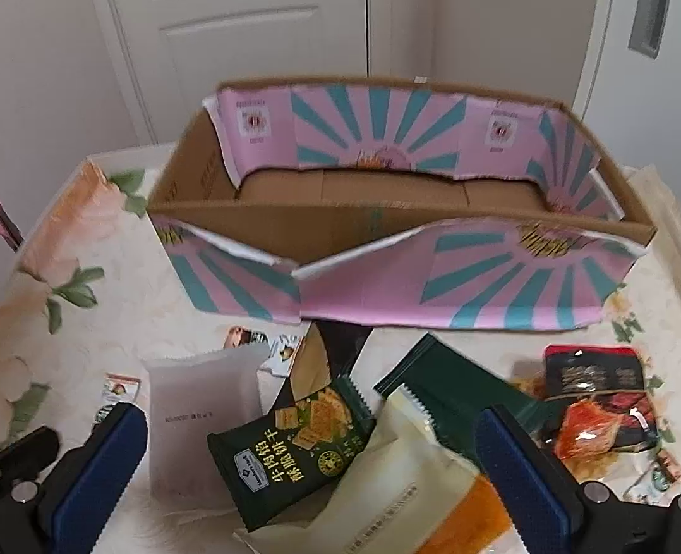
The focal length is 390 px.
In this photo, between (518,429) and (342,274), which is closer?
(518,429)

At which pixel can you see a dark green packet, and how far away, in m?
[454, 391], 0.209 m

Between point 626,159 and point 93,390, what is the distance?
59.8 cm

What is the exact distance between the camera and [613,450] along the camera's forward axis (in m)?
0.159

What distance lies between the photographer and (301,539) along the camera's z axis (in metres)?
0.138

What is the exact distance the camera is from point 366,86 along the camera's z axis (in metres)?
0.296

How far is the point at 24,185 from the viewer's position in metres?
0.688

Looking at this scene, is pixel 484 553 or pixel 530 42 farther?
pixel 530 42

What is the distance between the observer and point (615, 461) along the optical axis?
0.170 meters

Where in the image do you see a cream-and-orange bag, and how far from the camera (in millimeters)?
[385,530], 135 millimeters

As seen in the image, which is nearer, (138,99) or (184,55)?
(184,55)

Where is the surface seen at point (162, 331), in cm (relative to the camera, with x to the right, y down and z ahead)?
(-13.0, 3.9, 26.0)

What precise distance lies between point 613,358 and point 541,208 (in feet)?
0.611

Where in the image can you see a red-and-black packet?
(593, 398)

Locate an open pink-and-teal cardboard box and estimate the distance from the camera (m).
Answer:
[498, 277], 0.221 m

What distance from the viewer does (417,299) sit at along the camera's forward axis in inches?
9.46

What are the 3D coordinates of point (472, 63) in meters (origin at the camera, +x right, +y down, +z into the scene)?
(0.272, -0.431, 0.668)

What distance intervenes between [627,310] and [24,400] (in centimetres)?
49.9

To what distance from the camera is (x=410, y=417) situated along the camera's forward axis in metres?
0.195

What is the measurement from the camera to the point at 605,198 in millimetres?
232

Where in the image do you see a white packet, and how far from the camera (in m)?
(201, 417), 0.185 m

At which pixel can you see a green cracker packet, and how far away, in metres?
[302,448], 0.184 metres
